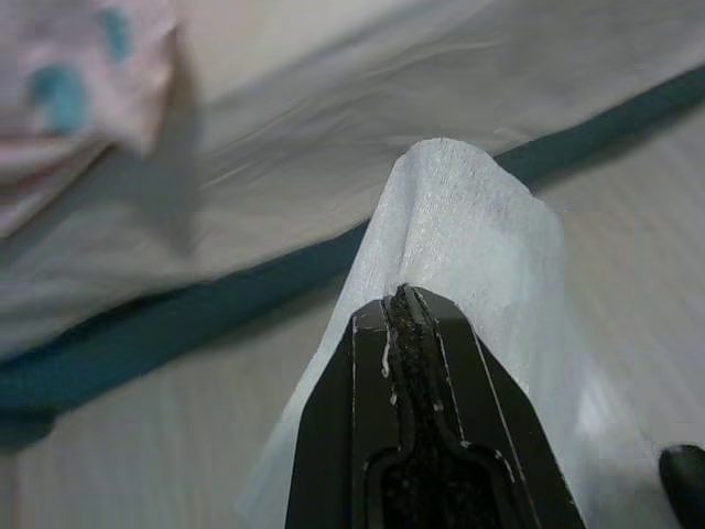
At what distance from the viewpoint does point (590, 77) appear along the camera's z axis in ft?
1.659

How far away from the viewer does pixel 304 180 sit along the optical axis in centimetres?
45.3

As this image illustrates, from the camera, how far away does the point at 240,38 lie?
0.357 m

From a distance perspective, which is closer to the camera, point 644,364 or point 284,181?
point 284,181

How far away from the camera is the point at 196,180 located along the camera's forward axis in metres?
0.396

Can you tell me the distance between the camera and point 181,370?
82.8cm

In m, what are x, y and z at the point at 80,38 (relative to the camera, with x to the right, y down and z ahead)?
(-0.164, -0.135, 0.267)

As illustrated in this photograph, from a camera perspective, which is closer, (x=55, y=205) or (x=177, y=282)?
(x=55, y=205)

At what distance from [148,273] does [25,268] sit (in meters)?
0.100

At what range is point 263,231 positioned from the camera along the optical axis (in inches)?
18.81

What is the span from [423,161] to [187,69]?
0.293 meters

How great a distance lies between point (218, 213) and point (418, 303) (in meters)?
0.381

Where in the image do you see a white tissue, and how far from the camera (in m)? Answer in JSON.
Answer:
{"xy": [463, 231], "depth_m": 0.122}

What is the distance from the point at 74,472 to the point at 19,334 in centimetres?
49.9

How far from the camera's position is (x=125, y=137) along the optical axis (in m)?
0.287

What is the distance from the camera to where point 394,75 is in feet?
1.304

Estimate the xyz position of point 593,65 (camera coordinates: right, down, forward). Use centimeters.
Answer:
(26.1, -21.8, 49.2)

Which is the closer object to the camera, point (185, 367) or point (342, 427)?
point (342, 427)
